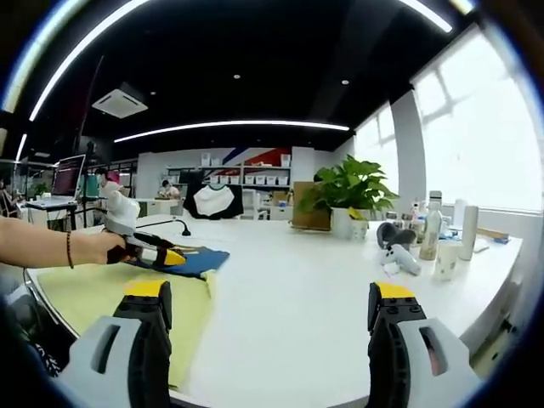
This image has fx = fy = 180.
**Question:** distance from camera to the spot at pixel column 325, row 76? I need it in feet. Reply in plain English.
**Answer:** From the viewpoint of this photo, the spot at pixel column 325, row 76 is 6.6 ft away.

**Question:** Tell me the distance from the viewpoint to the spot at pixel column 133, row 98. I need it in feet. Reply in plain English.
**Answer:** The distance from the camera to the spot at pixel column 133, row 98 is 6.4 ft.

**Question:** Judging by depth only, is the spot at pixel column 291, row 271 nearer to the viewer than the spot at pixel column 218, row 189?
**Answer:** yes

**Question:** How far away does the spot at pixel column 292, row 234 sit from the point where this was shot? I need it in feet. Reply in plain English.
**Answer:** The spot at pixel column 292, row 234 is at a depth of 2.6 ft.

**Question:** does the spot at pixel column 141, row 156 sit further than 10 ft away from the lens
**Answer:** yes

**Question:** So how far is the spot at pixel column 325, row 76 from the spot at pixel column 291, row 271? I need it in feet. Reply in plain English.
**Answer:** distance from the spot at pixel column 325, row 76 to the spot at pixel column 291, row 271 is roughly 8.8 ft

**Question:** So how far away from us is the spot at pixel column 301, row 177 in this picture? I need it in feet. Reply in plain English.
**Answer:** The range from the camera to the spot at pixel column 301, row 177 is 17.2 ft.

